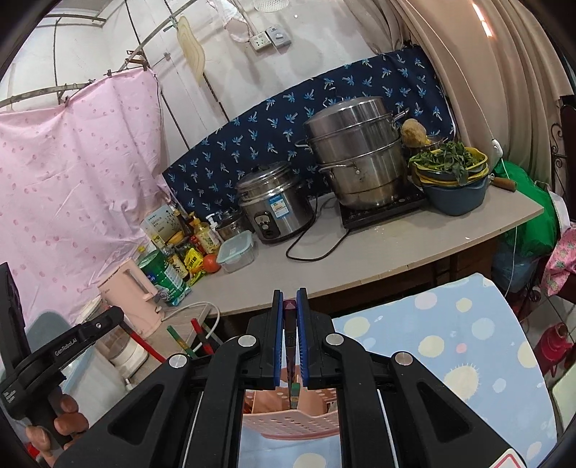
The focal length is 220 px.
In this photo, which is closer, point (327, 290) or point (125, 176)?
point (327, 290)

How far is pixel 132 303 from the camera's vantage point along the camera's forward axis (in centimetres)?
56.6

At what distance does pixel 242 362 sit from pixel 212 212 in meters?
1.180

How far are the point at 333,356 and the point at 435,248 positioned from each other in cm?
48.8

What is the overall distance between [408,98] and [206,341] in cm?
101.7

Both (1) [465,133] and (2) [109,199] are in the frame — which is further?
(2) [109,199]

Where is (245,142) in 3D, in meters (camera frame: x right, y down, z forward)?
(-0.198, -0.445, 0.919)

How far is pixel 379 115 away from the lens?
0.494m

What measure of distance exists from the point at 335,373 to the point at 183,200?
124.8 cm

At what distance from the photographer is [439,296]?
0.360 m

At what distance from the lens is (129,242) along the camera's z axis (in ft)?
2.612

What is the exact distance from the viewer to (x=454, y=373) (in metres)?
0.224

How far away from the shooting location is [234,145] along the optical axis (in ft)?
3.058

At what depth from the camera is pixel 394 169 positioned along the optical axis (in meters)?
0.566

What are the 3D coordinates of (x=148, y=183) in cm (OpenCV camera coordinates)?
(-70.6, -29.3, 92.9)

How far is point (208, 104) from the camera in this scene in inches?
36.66

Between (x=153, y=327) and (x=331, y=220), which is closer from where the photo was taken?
(x=153, y=327)
